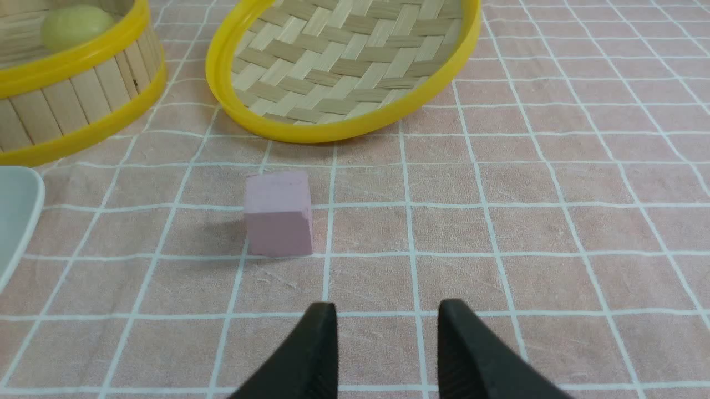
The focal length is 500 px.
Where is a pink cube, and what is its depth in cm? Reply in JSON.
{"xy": [277, 213], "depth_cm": 26.3}
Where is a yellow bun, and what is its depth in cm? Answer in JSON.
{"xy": [75, 25], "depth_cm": 38.6}
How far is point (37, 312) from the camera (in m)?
0.262
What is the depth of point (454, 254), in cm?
28.6
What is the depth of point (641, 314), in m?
0.255
